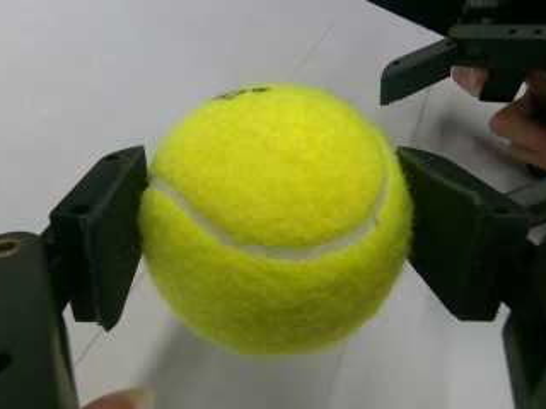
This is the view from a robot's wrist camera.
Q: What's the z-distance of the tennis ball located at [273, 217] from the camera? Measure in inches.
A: about 2.4 inches
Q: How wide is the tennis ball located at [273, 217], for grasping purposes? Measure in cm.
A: about 5.5 centimetres
